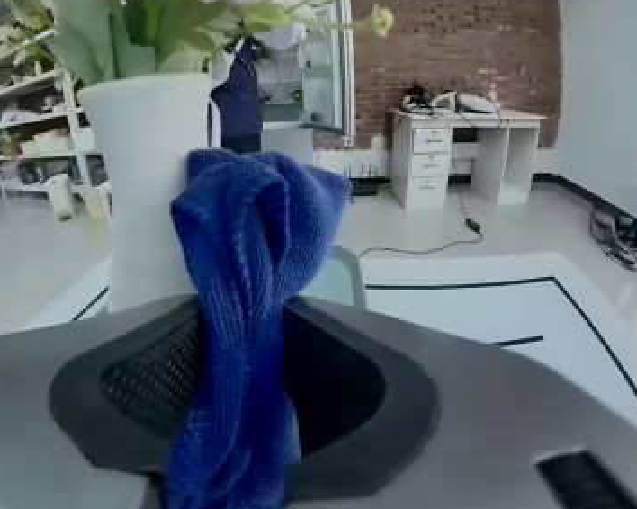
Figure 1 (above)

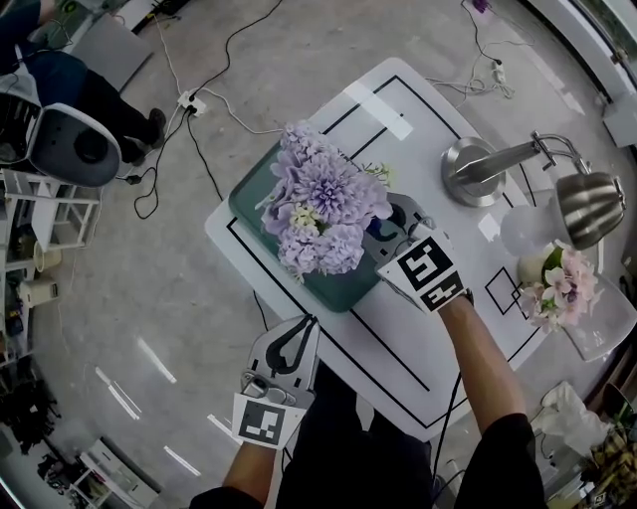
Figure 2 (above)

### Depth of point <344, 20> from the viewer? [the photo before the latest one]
1.12 metres

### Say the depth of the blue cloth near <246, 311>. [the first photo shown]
0.08 metres

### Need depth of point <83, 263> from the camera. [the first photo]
1.51 metres

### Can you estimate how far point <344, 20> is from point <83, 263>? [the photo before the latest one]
2.30 metres

